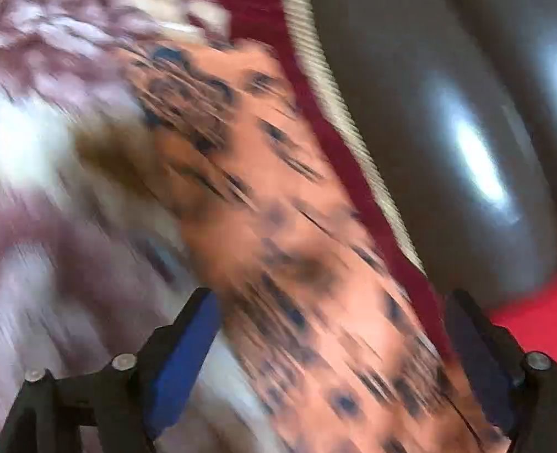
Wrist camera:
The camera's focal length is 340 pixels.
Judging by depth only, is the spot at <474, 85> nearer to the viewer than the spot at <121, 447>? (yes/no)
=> no
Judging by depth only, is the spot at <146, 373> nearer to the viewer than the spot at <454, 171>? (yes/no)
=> yes
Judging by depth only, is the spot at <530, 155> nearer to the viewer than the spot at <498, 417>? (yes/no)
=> no
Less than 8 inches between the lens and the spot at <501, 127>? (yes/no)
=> no
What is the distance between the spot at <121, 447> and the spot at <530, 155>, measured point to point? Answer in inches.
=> about 14.8 inches
